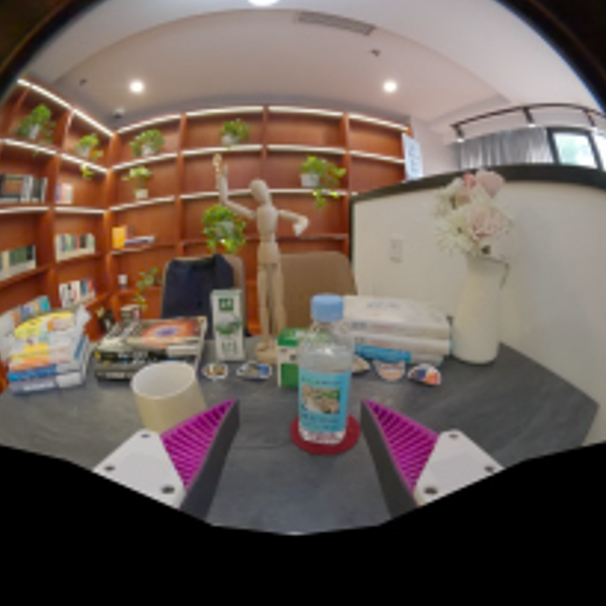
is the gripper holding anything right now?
No, the jaws are open and not holding anything.
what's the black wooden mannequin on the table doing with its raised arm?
The mannequin is light tan, not black; one arm just points up.
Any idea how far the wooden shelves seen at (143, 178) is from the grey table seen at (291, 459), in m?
~2.70 m
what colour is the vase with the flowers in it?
The vase is white.
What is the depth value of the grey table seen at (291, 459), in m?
~0.25 m
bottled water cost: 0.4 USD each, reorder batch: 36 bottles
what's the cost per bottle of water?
Each bottle costs 0.4 USD.
